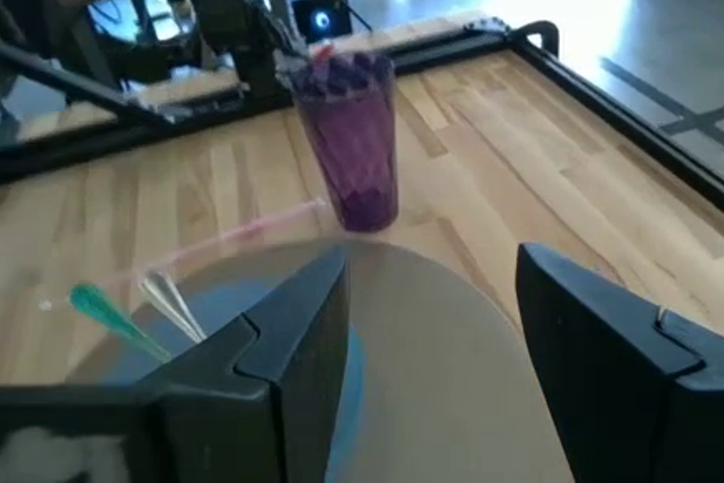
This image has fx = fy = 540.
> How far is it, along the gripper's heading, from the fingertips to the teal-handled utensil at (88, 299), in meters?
~0.220 m
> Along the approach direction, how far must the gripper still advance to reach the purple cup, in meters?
~0.353 m
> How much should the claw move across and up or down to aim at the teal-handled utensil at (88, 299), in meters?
left: 0.219 m and down: 0.151 m
